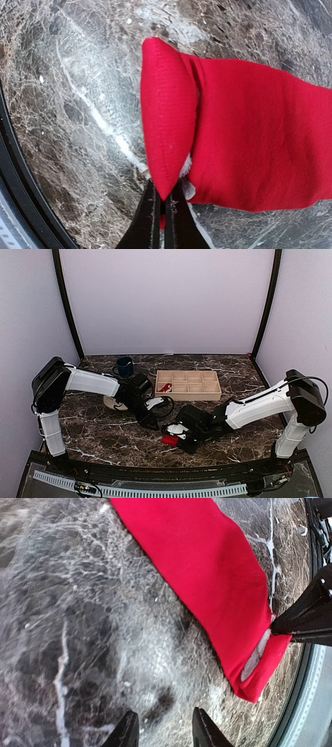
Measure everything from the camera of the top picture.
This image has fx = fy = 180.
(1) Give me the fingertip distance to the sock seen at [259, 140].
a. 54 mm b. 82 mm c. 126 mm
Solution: a.
